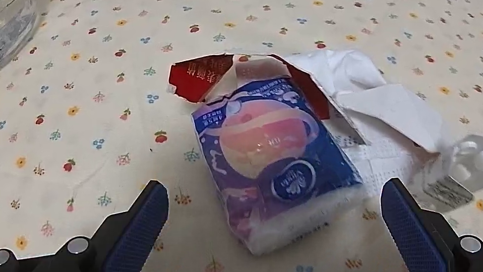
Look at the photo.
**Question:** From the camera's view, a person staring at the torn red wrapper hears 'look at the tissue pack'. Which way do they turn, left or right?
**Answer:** right

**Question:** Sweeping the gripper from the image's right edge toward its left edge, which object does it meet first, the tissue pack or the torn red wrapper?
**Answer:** the tissue pack

